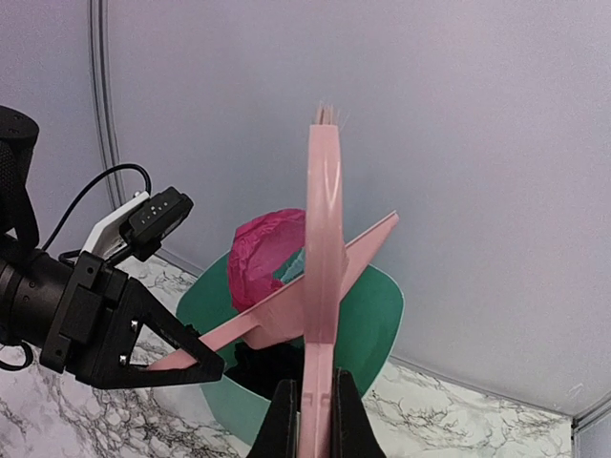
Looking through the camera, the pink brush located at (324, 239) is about 84 millimeters away.
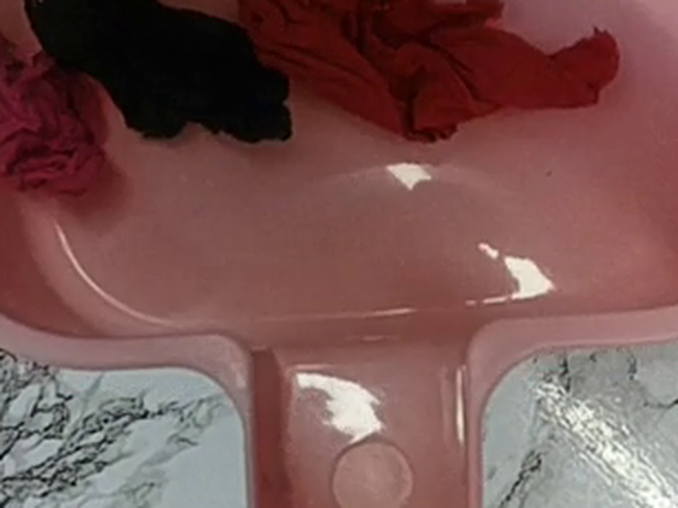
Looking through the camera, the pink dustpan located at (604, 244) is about 110 millimeters away.
